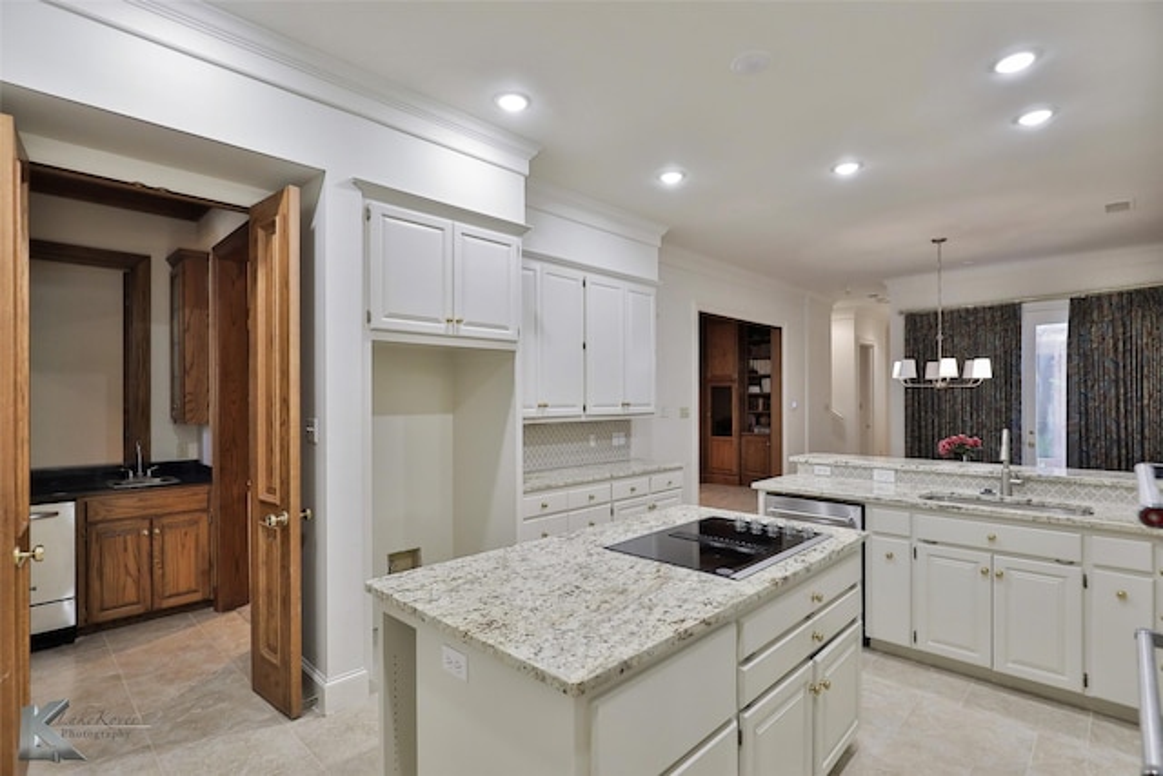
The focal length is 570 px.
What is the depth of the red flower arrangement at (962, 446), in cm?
384.8
